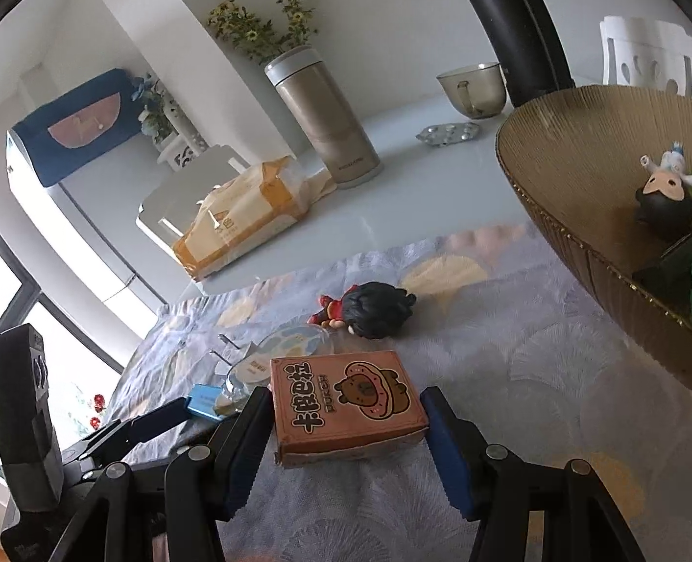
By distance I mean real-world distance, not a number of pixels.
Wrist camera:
How far is it from pixel (317, 341) over to pixel (460, 422)?
Answer:
about 10.2cm
How far is it from pixel (569, 361) over to pixel (576, 191)?
Answer:
about 11.3cm
How far is it from pixel (103, 378) over to pixel (223, 507)?
Answer:
about 187.7cm
How far into the scene is pixel (317, 341), counting from the camera?
Answer:
about 17.2cm
